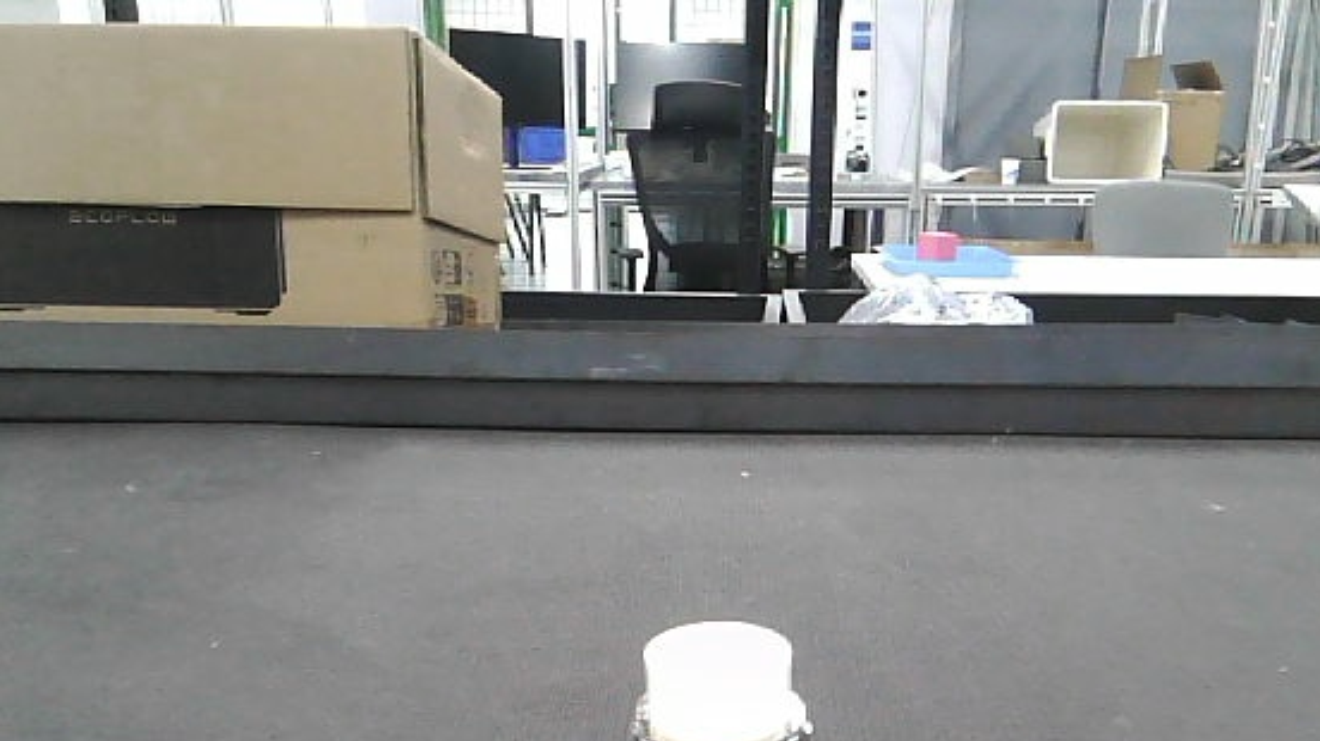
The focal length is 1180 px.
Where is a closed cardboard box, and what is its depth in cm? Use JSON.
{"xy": [197, 168], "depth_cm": 90.3}
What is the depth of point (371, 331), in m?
0.91
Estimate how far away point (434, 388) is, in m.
0.94
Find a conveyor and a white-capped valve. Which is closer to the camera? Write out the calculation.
Conveyor: pixel (271, 644), depth ≈ 56.3 cm
White-capped valve: pixel (716, 691), depth ≈ 31.3 cm
Compare the depths: 31.3 < 56.3
Closer to the camera: white-capped valve
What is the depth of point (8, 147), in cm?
90.0
